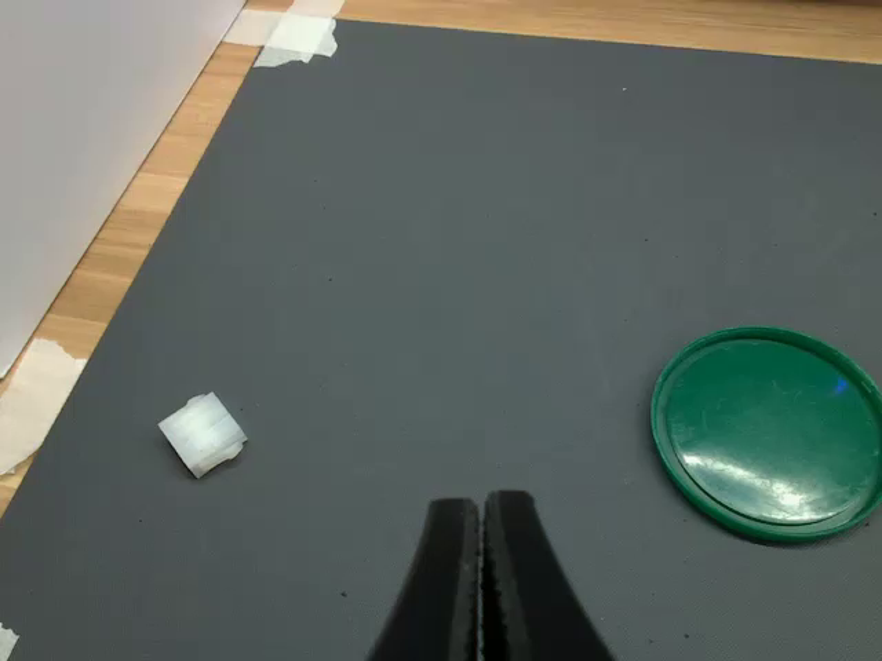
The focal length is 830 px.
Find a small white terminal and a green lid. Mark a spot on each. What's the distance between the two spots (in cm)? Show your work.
Small white terminal: at (204, 433), depth ≈ 33.0 cm
Green lid: at (769, 430), depth ≈ 31.5 cm
Difference across the image ≈ 21.6 cm
Depth difference = 33.0 - 31.5 = 1.5 cm
Distance = √(difference across the image² + depth difference²) = √(21.6² + 1.5²) = 21.7 cm
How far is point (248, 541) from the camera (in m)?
0.312
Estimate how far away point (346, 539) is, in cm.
30.9
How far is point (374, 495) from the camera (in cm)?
31.8
